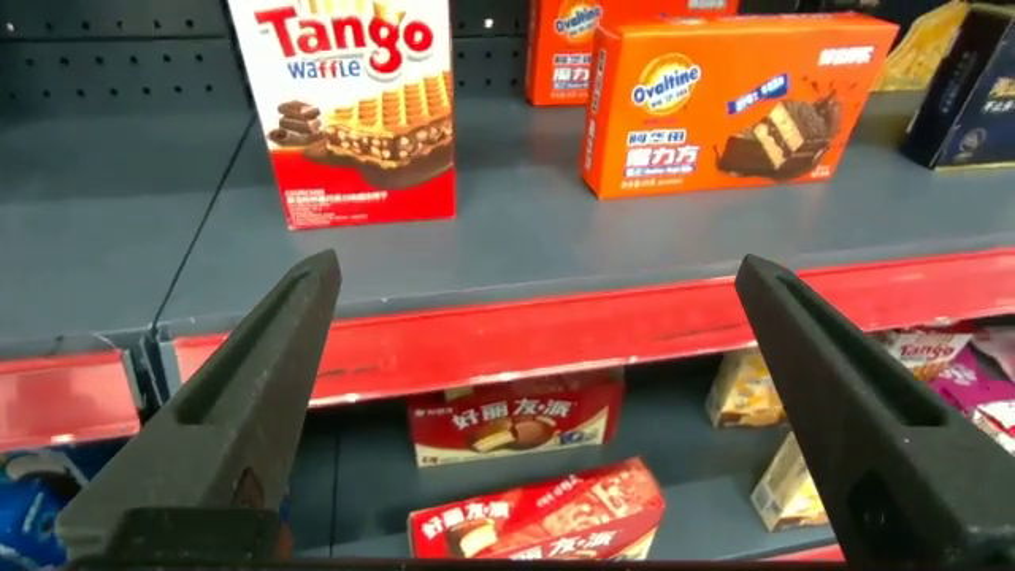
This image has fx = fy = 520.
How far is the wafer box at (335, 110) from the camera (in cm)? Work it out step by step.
True size ≈ 9.6 cm
Edge pixels: (258, 115), (450, 105)
Size in the image = √((450 − 258)² + (115 − 105)²) = 192 px
Distance from the camera = focal length × true size ÷ size in the image = 520 × 9.6 ÷ 192 = 26.0 cm
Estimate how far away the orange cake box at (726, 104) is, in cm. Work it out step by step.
True size ≈ 17.5 cm
Edge pixels: (587, 111), (866, 97)
Size in the image = √((866 − 587)² + (111 − 97)²) = 279 px
Distance from the camera = focal length × true size ÷ size in the image = 520 × 17.5 ÷ 279 = 32.6 cm
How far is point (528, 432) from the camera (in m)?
0.631
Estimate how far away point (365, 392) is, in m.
0.251
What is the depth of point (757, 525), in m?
0.577
